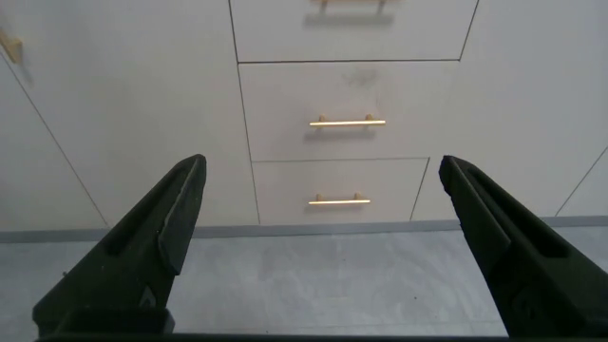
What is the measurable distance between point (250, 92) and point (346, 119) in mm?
213

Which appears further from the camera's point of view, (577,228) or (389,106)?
(577,228)

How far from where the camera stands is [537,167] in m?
0.818

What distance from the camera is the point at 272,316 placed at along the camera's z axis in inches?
30.07

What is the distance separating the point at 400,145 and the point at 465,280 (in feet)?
1.367

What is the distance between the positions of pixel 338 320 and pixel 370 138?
1.509 feet

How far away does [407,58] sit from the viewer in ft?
1.953

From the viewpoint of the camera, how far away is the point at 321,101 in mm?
644

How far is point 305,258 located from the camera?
2.821 ft

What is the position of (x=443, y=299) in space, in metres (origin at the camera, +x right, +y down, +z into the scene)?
(0.368, 0.336, 0.799)

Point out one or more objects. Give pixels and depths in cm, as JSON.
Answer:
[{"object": "drawers", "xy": [347, 108], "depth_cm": 66.0}]

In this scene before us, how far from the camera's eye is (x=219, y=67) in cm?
58.4

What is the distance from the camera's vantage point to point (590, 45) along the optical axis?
602mm

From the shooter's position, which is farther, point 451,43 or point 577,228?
point 577,228

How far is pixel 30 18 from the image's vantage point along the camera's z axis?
0.516m

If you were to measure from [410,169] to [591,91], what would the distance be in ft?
1.357

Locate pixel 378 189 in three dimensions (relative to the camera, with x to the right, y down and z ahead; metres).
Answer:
(0.206, 0.051, 0.831)

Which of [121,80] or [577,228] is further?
[577,228]
